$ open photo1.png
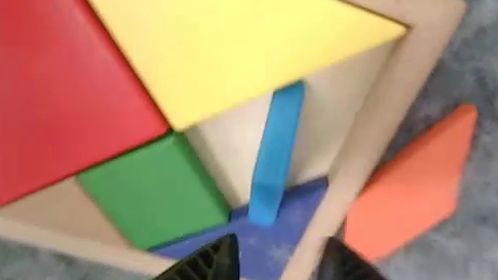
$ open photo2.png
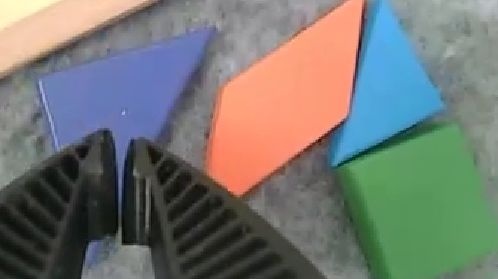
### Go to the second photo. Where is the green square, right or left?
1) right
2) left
1)

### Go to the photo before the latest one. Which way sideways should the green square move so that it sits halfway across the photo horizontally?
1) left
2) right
2)

